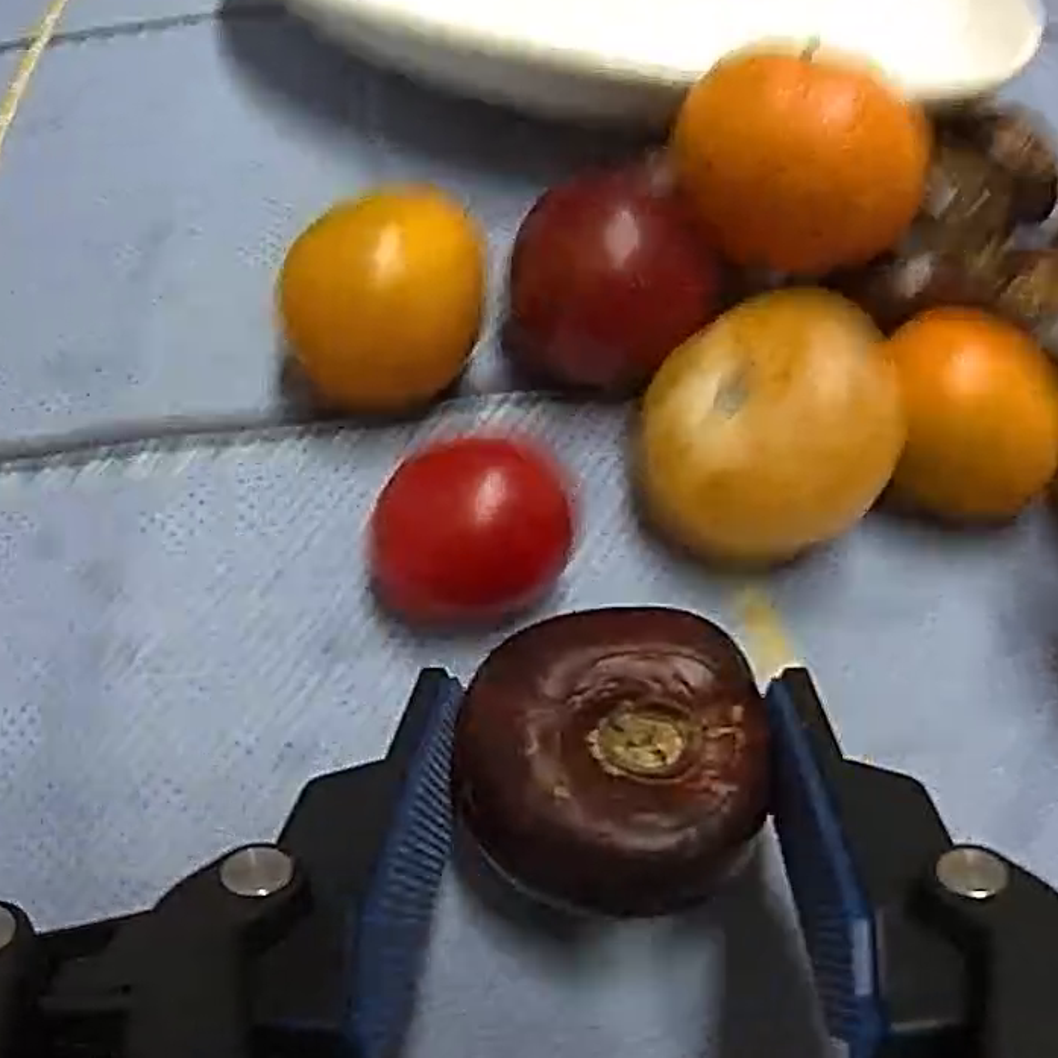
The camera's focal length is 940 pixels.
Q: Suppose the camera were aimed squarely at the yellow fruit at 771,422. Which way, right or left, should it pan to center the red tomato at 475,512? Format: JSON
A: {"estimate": "left"}
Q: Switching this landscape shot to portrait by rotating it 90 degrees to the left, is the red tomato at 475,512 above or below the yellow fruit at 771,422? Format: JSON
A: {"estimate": "below"}
